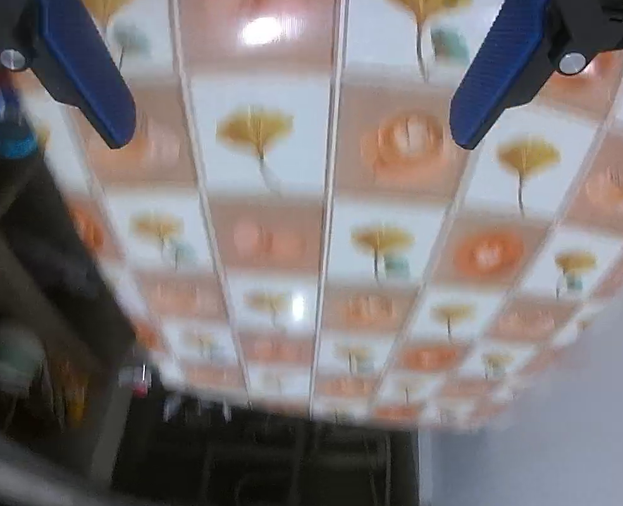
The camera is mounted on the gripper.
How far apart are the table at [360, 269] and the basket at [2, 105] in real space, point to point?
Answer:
Just about 60.1cm.
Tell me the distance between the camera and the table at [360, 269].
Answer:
Roughly 34.9cm from the viewpoint.
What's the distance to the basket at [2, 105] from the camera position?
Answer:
The basket at [2, 105] sits about 44.6cm away.
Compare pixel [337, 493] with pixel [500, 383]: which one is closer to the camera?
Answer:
pixel [500, 383]
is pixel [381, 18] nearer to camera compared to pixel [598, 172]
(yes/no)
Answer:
yes
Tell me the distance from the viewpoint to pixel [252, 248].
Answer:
It's about 33.8cm away.
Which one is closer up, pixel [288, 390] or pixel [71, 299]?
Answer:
It's pixel [288, 390].
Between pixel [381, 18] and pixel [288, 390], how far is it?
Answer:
Looks like 50.8cm.
